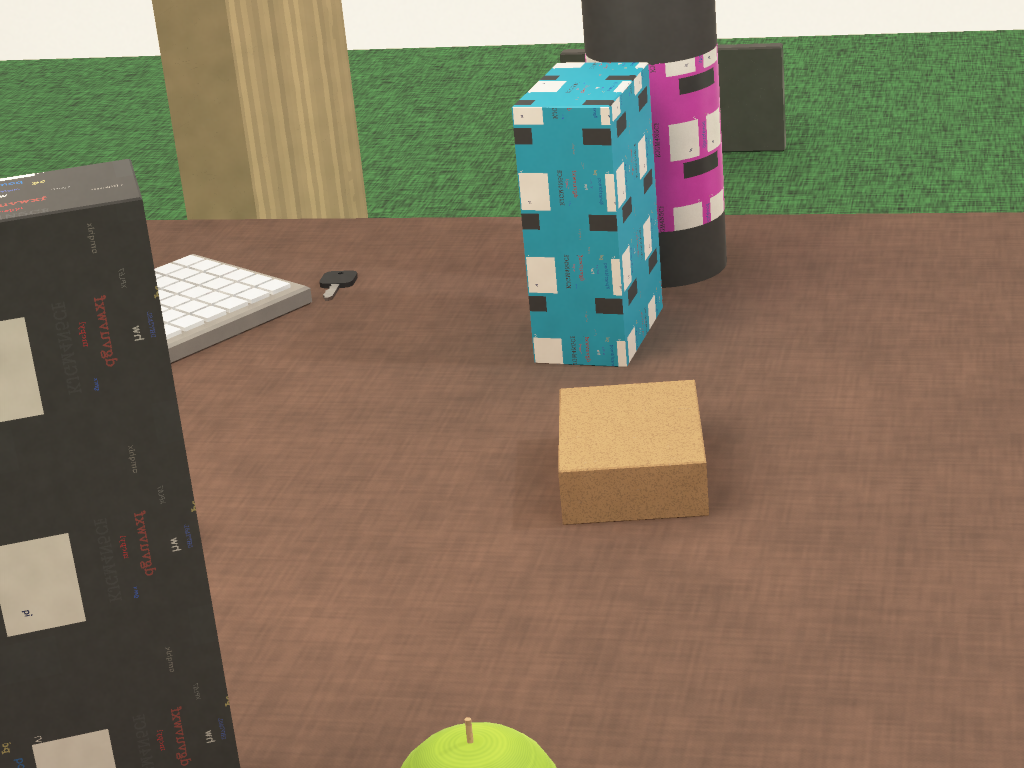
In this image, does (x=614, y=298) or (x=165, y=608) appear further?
(x=614, y=298)

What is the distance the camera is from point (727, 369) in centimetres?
118.6

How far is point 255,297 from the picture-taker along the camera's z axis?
4.336 ft

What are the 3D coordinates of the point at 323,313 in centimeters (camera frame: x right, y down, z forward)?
(-12.9, -4.8, 133.0)

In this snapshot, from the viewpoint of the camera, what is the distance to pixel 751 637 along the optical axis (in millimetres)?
904

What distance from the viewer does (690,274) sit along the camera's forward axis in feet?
4.323

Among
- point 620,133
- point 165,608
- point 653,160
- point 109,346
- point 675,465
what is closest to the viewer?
point 109,346

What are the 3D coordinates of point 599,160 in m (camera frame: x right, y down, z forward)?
(0.052, -0.132, 1.149)

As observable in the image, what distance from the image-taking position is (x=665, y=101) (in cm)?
126.6

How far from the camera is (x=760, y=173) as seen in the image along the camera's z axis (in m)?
4.363

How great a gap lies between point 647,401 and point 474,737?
1.217ft

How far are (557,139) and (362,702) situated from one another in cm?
40.6

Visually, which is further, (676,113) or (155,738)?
(676,113)

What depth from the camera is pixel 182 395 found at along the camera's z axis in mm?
1222

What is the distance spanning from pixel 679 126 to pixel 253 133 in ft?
6.841

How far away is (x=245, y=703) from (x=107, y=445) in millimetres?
213

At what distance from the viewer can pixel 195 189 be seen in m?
3.295

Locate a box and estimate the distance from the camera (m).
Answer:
(631,453), 1.019 m
